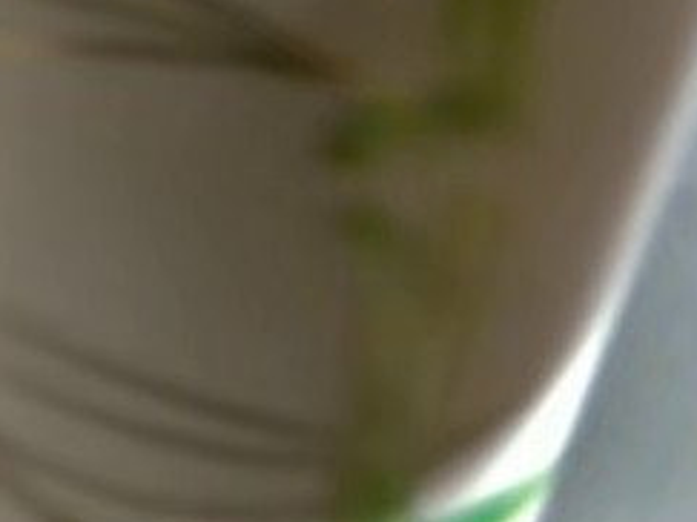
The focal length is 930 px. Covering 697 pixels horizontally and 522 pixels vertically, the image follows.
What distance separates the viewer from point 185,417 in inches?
3.13

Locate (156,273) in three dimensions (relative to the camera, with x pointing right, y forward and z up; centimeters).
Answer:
(-1.6, 7.6, -0.1)

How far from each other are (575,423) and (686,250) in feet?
0.060

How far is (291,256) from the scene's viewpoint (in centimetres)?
7.8

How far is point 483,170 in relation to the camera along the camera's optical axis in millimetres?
78

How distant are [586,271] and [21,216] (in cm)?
4.7

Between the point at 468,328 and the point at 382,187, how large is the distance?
1.5 centimetres

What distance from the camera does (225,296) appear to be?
0.077 m

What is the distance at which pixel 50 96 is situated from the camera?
71 millimetres

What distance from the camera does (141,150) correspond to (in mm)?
73

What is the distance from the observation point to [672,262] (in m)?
0.084

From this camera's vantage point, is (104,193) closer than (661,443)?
Yes

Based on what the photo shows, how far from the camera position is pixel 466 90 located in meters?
0.075

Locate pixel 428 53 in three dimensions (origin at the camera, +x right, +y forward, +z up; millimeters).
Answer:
(6, 74, 16)

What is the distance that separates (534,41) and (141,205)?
32mm

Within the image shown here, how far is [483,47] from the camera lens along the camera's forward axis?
0.243 ft

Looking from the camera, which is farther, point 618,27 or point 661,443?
point 661,443

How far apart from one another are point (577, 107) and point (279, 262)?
0.084 ft

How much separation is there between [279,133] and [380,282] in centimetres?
1.6

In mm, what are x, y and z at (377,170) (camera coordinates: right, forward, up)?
(2, 77, 7)
